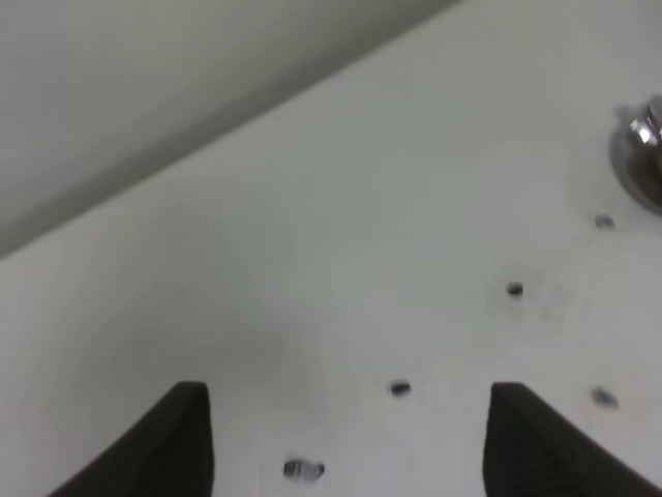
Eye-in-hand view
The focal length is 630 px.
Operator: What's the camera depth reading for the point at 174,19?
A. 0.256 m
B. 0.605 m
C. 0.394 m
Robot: C.
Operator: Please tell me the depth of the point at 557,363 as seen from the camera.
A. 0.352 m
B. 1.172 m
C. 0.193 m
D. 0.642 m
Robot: A.
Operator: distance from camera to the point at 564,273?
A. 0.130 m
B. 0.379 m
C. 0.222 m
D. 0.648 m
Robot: B.
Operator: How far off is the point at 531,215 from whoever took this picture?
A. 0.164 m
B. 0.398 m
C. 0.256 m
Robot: B.
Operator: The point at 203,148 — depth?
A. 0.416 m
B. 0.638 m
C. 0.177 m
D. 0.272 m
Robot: A.
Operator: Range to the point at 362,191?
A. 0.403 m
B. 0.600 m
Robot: A.
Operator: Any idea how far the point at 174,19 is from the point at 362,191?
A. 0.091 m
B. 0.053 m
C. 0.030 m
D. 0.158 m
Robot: D.
